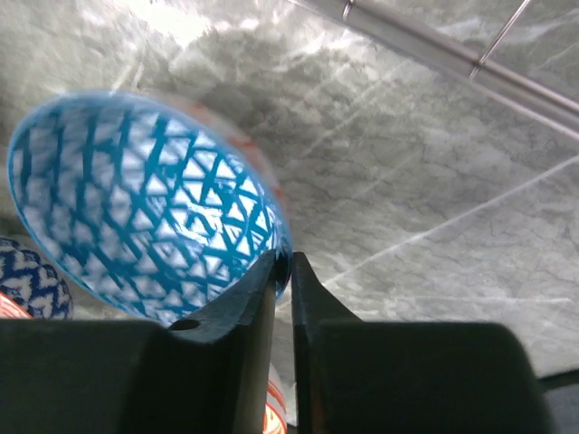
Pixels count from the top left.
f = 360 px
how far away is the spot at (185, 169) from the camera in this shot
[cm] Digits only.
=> 15.2
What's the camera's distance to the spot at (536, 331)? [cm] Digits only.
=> 21.5
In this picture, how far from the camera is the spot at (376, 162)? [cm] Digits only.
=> 16.9
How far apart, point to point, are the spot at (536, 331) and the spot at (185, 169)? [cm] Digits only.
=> 22.3
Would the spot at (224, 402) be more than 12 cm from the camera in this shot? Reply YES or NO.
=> NO.
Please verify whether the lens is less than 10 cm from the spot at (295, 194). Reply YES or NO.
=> NO.
